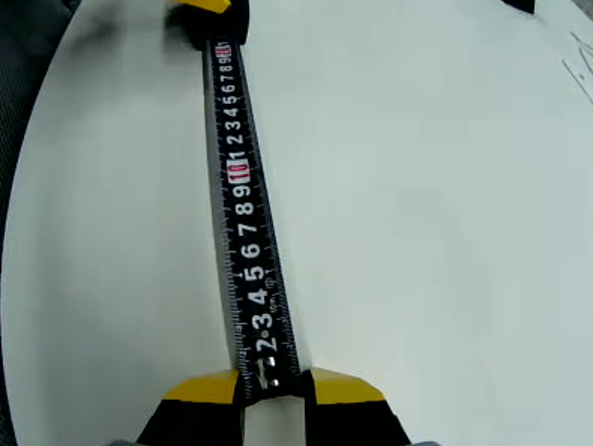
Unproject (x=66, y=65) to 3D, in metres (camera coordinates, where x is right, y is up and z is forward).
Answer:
(-0.188, 0.134, 0.191)

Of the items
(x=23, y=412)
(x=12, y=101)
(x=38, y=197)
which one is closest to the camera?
(x=23, y=412)

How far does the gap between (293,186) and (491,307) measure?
0.12 metres

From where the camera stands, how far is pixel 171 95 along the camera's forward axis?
0.586ft

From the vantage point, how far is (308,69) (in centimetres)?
19.5

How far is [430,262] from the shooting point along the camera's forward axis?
15.1 centimetres

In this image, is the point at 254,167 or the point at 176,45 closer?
the point at 254,167

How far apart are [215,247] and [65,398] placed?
112 mm

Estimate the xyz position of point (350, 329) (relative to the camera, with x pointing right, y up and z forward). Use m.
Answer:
(0.025, -0.047, 0.136)

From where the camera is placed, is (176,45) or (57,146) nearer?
(57,146)

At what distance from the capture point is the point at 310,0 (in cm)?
23.5

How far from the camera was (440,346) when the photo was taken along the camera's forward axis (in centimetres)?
13.6

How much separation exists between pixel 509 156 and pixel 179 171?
0.22m

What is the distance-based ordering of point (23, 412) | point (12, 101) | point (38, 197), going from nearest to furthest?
point (23, 412)
point (38, 197)
point (12, 101)

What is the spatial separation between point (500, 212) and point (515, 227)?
0.01 metres

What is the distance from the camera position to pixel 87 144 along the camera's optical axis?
0.16 meters

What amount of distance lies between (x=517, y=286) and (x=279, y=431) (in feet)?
0.49

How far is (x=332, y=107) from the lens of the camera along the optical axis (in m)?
0.18

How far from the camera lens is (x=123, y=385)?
0.380ft

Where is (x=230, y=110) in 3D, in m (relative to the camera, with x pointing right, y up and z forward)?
(-0.035, 0.061, 0.163)

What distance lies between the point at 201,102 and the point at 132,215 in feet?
0.26

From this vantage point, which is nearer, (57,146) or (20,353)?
(20,353)

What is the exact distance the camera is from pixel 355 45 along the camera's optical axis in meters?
0.21
